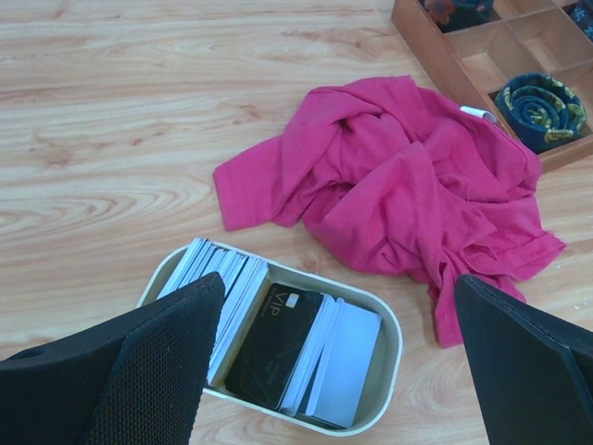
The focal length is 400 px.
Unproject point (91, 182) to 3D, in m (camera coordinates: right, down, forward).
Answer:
(-0.184, -0.036, 0.383)

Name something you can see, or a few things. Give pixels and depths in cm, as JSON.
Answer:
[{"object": "cream oval dish", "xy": [391, 348], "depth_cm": 29.4}, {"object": "credit cards", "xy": [287, 340], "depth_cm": 29.7}]

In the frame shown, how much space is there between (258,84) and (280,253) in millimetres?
194

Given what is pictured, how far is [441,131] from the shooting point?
36.3cm

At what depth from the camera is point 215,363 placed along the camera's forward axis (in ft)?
0.857

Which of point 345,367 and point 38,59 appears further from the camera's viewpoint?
point 38,59

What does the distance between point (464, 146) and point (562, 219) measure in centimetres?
12.9

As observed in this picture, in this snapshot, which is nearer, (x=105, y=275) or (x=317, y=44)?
(x=105, y=275)

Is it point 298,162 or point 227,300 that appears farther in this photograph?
point 298,162

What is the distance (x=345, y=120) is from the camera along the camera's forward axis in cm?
37.8

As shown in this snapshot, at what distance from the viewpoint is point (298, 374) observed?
280mm

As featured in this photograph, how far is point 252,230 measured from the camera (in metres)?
0.366

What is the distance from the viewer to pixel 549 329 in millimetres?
84

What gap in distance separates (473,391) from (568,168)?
0.265 metres

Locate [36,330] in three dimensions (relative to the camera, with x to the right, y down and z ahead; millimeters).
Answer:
(-199, 83, 328)

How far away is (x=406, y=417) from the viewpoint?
0.302 metres

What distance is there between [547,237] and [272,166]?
26.9cm

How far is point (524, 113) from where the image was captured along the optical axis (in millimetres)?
373
